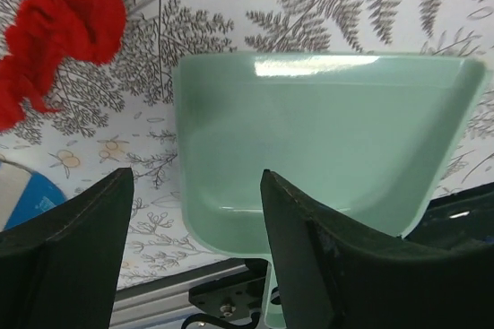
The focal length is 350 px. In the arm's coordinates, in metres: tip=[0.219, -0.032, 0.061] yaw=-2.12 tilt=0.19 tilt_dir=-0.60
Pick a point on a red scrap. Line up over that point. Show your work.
Red scrap: at (76, 21)
Where the gripper would land: (197, 112)
Error right in the picture: about -0.044 m
Error up in the picture: about 0.059 m
Picture right, in the arm's axes = (cos(yaw), sin(yaw)) = (cos(-2.12), sin(-2.12)) = (-0.522, -0.853)
Picture up, in the arm's axes = (-sin(yaw), cos(yaw)) = (0.853, -0.522)
Move = error right * picture right + error up * picture up = -0.044 * (-0.522, -0.853) + 0.059 * (0.853, -0.522) = (0.073, 0.007) m
Target = tip + move = (0.219, -0.032) + (0.073, 0.007) = (0.292, -0.025) m
Distance to move = sqrt(0.073^2 + 0.007^2) = 0.073 m
Already lined up (within 0.02 m)? 0.073 >= 0.02, so no
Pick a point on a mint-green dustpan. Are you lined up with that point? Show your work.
Mint-green dustpan: at (363, 131)
Where the gripper would land: (197, 112)
Error right in the picture: about 0.091 m
Error up in the picture: about -0.012 m
Picture right, in the arm's axes = (cos(yaw), sin(yaw)) = (cos(-2.12), sin(-2.12)) = (-0.522, -0.853)
Picture up, in the arm's axes = (-sin(yaw), cos(yaw)) = (0.853, -0.522)
Move = error right * picture right + error up * picture up = 0.091 * (-0.522, -0.853) + (-0.012) * (0.853, -0.522) = (-0.058, -0.071) m
Target = tip + move = (0.219, -0.032) + (-0.058, -0.071) = (0.161, -0.103) m
Distance to move = sqrt((-0.058)^2 + (-0.071)^2) = 0.092 m
Lined up (within 0.02 m)? 0.092 >= 0.02, so no
